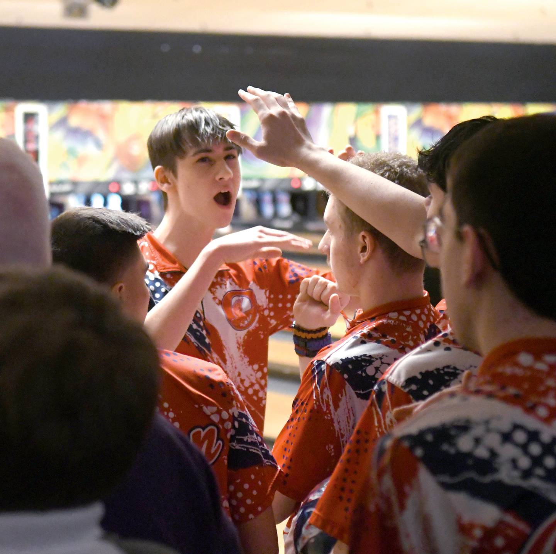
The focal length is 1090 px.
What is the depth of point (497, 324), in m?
1.786
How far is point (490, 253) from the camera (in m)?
1.771
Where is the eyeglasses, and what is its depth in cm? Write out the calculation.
Location: (436, 241)
Opposite edges: (423, 235), (495, 253)
Size in the image = sqrt((495 - 423)^2 + (253 - 235)^2) = 74 px
Real size ≈ 13.0 cm
Distance = focal length * real size / size in the image = 1090 * 13.0 / 74 = 191.5 cm
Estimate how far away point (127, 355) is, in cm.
157.5
